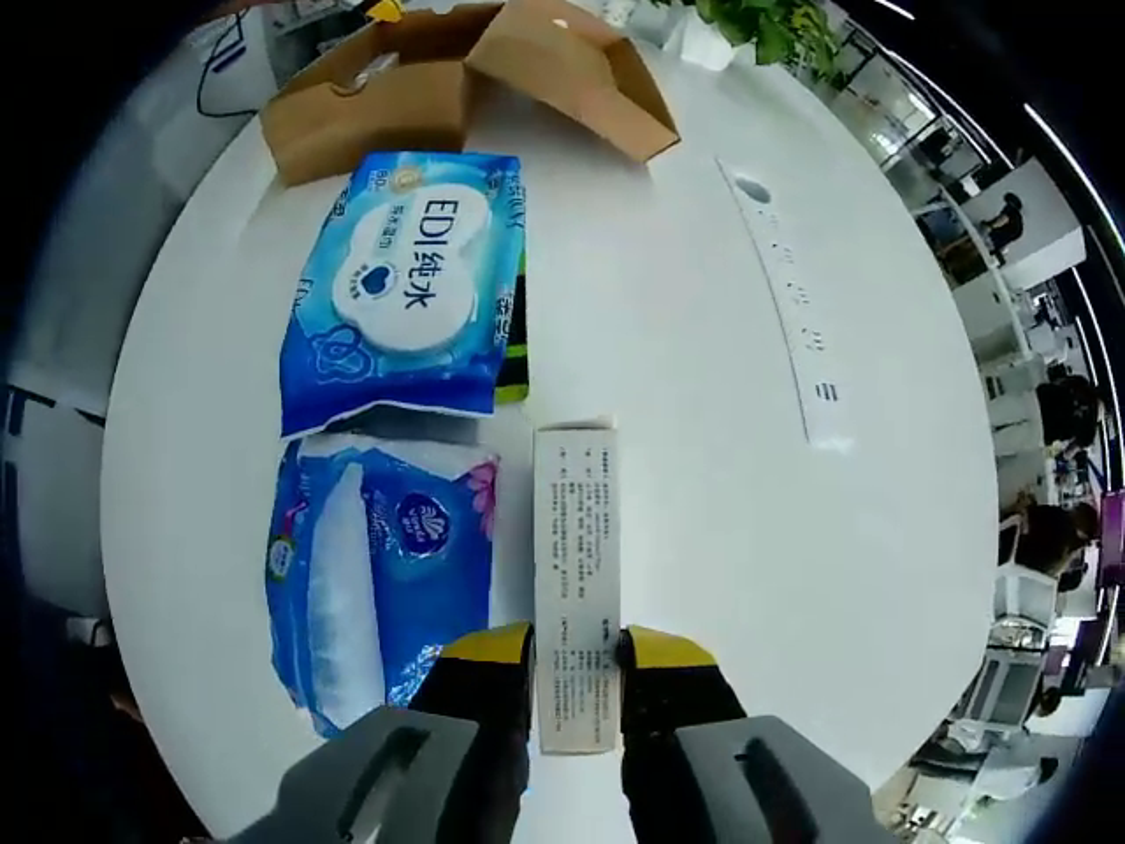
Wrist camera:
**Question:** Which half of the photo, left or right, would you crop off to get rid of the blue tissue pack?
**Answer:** Left

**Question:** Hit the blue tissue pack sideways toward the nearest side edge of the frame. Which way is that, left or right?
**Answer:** Left

